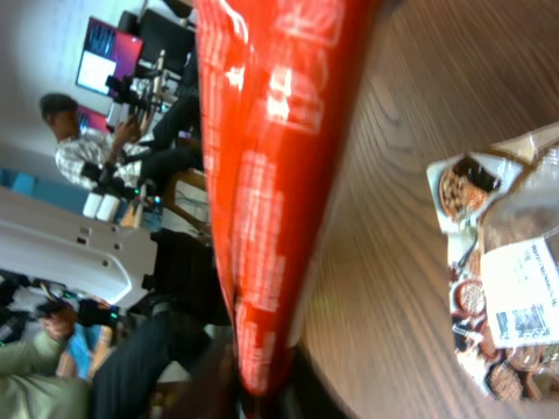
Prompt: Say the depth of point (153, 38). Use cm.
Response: It's about 300.3 centimetres away.

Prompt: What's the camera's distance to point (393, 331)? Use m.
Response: About 0.295 metres.

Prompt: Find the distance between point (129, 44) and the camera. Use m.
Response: Depth: 2.574 metres.

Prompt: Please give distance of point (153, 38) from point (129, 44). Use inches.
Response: That's roughly 19.3 inches.

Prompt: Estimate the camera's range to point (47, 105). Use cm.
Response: I'd say 192.2 centimetres.

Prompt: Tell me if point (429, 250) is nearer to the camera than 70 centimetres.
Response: yes

